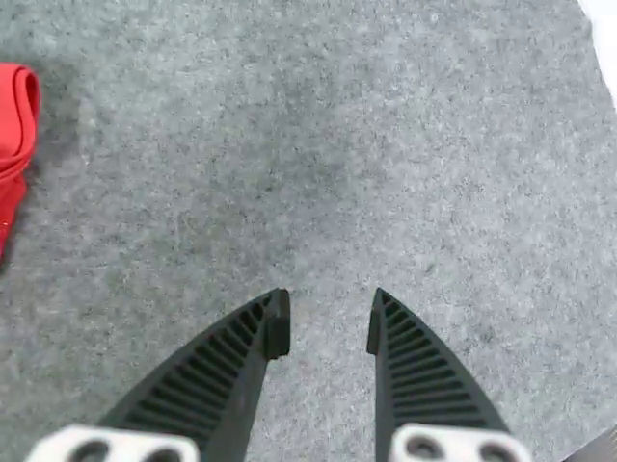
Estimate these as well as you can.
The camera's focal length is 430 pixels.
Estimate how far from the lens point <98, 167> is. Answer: roughly 8.7in
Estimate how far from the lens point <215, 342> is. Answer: roughly 4.1in
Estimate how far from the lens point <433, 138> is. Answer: roughly 11.6in
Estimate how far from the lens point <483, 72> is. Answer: roughly 12.5in
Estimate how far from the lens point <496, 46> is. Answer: roughly 12.8in
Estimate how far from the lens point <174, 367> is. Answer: roughly 3.7in
